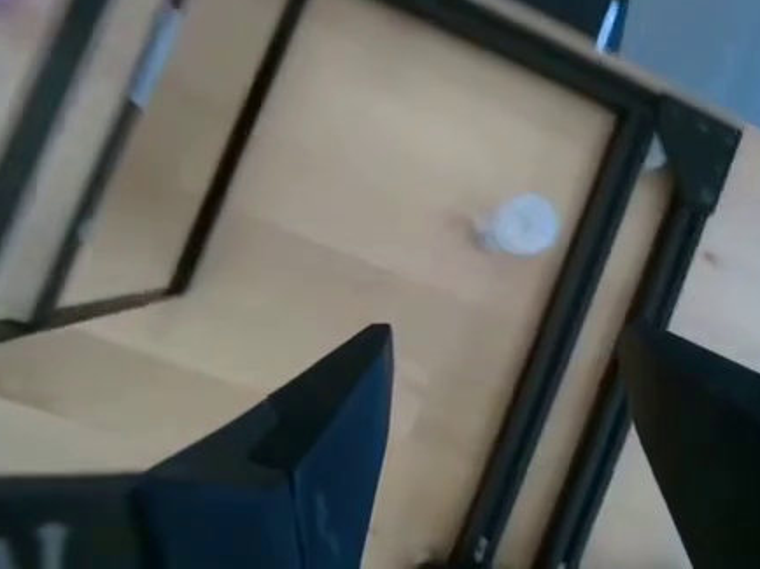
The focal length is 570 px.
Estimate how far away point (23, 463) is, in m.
0.31
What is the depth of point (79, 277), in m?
0.31
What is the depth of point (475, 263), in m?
0.36
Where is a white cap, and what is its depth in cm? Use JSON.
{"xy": [520, 228], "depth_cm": 30.2}
